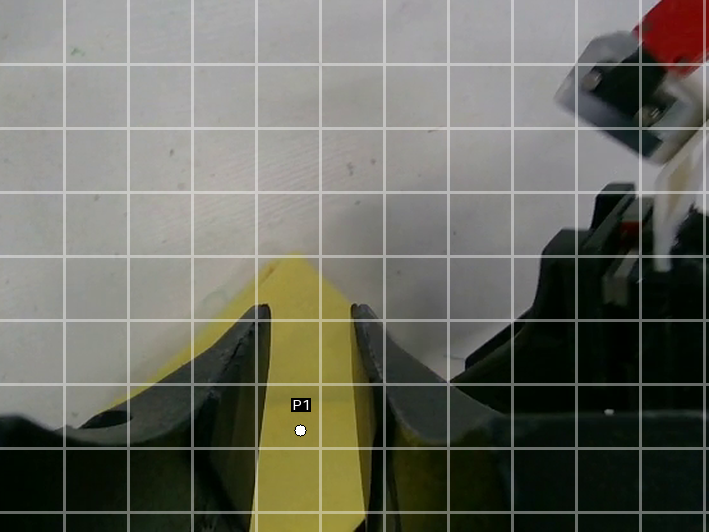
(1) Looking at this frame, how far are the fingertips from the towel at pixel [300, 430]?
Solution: ~5.3 in
